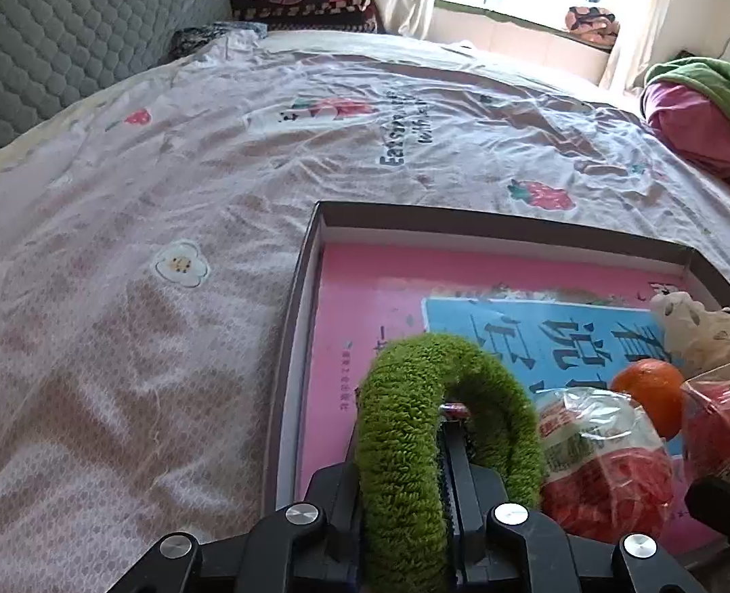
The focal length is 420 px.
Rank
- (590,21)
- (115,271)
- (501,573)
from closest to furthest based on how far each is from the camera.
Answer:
(501,573) < (115,271) < (590,21)

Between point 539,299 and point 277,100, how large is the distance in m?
0.411

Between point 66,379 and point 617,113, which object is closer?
point 66,379

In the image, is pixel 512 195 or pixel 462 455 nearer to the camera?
pixel 462 455

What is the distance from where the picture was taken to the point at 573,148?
495 mm

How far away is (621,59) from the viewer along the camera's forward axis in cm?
208.1

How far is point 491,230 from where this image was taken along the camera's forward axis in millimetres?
265

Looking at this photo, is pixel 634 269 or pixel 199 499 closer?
pixel 199 499

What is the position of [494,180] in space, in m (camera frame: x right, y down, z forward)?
(0.119, -0.111, 0.372)

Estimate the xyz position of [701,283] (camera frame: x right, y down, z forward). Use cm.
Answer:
(26.7, -1.5, 25.6)

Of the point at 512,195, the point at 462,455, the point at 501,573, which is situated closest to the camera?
the point at 501,573

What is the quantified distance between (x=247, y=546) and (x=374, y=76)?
0.703 metres

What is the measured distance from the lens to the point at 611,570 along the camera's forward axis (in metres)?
0.056

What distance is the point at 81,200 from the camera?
0.275 metres

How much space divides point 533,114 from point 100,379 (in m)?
0.624

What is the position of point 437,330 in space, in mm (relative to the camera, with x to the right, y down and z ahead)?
(37, 18, 213)

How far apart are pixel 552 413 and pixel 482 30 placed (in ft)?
9.362

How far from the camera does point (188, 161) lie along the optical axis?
329 mm

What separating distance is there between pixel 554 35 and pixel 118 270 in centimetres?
298.5

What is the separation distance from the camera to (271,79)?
567 mm

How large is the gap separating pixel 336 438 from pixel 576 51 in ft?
10.089

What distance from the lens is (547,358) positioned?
7.82 inches

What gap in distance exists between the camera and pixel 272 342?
7.72 inches
